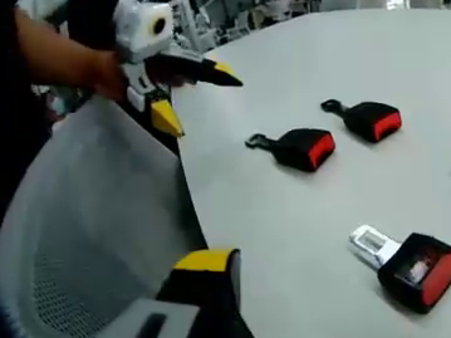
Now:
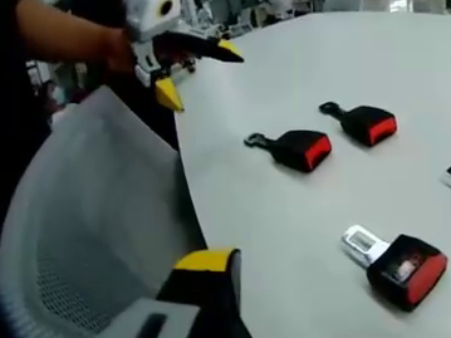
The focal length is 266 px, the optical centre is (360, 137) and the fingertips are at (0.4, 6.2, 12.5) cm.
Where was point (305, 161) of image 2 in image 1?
[309, 160]
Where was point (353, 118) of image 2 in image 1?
[356, 115]
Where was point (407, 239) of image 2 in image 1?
[419, 237]
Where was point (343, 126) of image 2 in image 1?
[346, 123]
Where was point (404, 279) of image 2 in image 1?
[418, 280]
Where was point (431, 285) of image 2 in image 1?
[446, 286]
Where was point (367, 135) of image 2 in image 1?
[371, 131]
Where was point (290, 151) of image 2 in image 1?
[293, 150]
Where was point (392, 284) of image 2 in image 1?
[406, 286]
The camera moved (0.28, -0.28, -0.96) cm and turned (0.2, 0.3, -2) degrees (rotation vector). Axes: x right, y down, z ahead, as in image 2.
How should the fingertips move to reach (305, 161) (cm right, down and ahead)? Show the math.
In image 1: (309, 160)
Lens distortion: small
With the camera's turn undone = (309, 160) rotated by (-0.2, -0.3, 2) degrees = (307, 159)
Disparity in x = 307 - 305 = 2 px, too small to triangulate
Depth by eye ~ 30.4 cm
Right of the camera = (x - centre x) * depth / focal length = (305 - 360) * 30.4 / 266 = -6.3 cm
Down from the camera = (y - centre y) * depth / focal length = (161 - 137) * 30.4 / 266 = 2.7 cm
Offset = (right, down, depth) - fingertips = (-6.3, 2.7, 30.4) - (0.4, 6.2, 12.5) = (-6.7, -3.5, 17.9) cm
Between the fingers? no
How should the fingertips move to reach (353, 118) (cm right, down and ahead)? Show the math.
In image 1: (356, 115)
Lens distortion: small
With the camera's turn undone = (356, 115) rotated by (-0.2, -0.3, 2) degrees = (355, 116)
Disparity in x = 355 - 353 = 2 px, too small to triangulate
Depth by eye ~ 35.3 cm
Right of the camera = (x - centre x) * depth / focal length = (353 - 360) * 35.3 / 266 = -0.9 cm
Down from the camera = (y - centre y) * depth / focal length = (118 - 137) * 35.3 / 266 = -2.5 cm
Offset = (right, down, depth) - fingertips = (-0.9, -2.5, 35.3) - (0.4, 6.2, 12.5) = (-1.3, -8.7, 22.8) cm
Between the fingers? no
